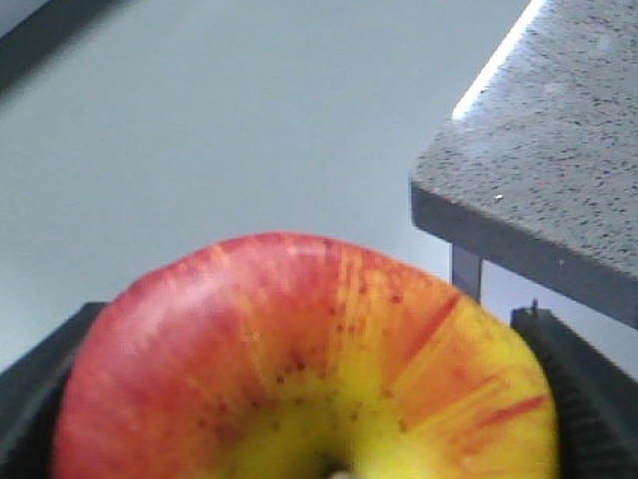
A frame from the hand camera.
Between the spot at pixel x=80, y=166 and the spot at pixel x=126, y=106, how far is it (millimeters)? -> Around 186 millimeters, point to point.
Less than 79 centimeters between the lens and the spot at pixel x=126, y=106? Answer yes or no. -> no
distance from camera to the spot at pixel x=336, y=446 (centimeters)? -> About 9.3 centimeters.
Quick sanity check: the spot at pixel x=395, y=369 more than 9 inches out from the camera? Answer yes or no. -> no
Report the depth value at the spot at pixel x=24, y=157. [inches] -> Maybe 63.4 inches.
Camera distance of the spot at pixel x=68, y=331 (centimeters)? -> 10.5 centimeters.
